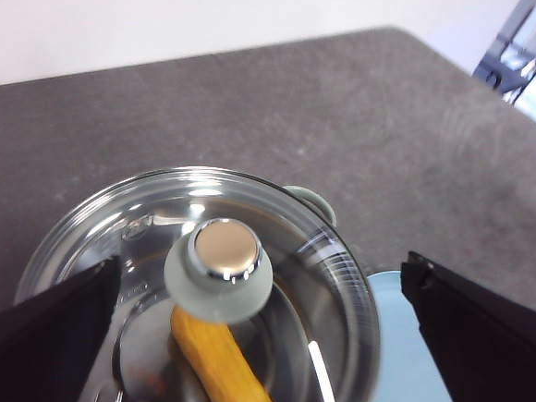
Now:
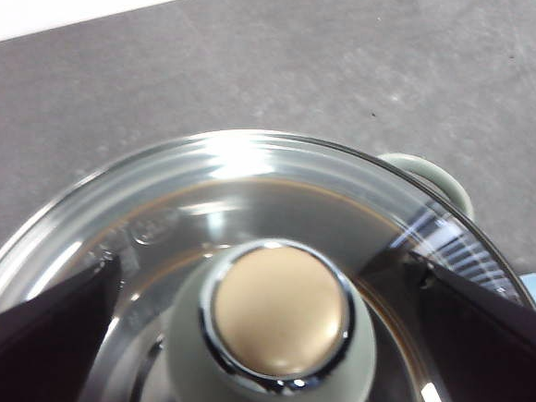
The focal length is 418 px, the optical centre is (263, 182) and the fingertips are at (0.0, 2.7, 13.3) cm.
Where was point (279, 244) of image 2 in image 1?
[227, 220]
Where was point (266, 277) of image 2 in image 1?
[220, 234]
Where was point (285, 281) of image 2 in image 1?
[229, 236]
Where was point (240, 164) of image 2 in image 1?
[197, 188]
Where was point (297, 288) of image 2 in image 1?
[234, 240]
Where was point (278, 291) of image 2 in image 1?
[225, 240]
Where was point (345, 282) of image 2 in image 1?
[257, 241]
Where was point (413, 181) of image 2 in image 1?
[303, 203]
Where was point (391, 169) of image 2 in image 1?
[291, 195]
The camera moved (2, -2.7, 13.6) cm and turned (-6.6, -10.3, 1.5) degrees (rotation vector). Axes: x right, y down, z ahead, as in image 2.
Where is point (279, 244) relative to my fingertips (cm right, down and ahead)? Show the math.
Match in image 1: (227, 220)
Lens distortion: small
With the camera's turn undone = (227, 220) rotated by (6.6, 10.3, -1.5) degrees = (303, 172)
Disparity in y = 172 − 244 = -72 px
Pixels from centre = 172 − 182 = -10 px
Depth = (focal length × move down − pixels from centre × move ahead) / disparity = (418 × (-2.7) − (-10) × 13.6) / (-72) = (-1128.6 − (-136)) / (-72) = -992.6 / (-72) = 13.8 cm
Right of the camera = (x − centre x) × depth / focal length = (279 − 263) × 13.8 / 418 = 0.5 cm
Down from the camera = (y − centre y) × depth / focal length = (244 − 182) × 13.8 / 418 = 2.0 cm
From the fingertips = (right, down, depth) − fingertips = (0.5, 2.0, 13.8) − (0.0, 2.7, 13.3) = (0.5, -0.7, 0.5) cm
Between the fingers? maybe
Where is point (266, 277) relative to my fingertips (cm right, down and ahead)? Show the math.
Match in image 1: (220, 234)
Lens distortion: small
With the camera's turn undone = (220, 234) rotated by (6.6, 10.3, -1.5) degrees = (296, 186)
Disparity in y = 186 − 277 = -91 px
Pixels from centre = 186 − 182 = 4 px
Depth = (focal length × move down − pixels from centre × move ahead) / disparity = (418 × (-2.7) − 4 × 13.6) / (-91) = (-1128.6 − 54.4) / (-91) = -1183 / (-91) = 13.0 cm
Right of the camera = (x − centre x) × depth / focal length = (266 − 263) × 13.0 / 418 = 0.1 cm
Down from the camera = (y − centre y) × depth / focal length = (277 − 182) × 13.0 / 418 = 3.0 cm
From the fingertips = (right, down, depth) − fingertips = (0.1, 3.0, 13.0) − (0.0, 2.7, 13.3) = (0.1, 0.3, -0.3) cm
Between the fingers? yes
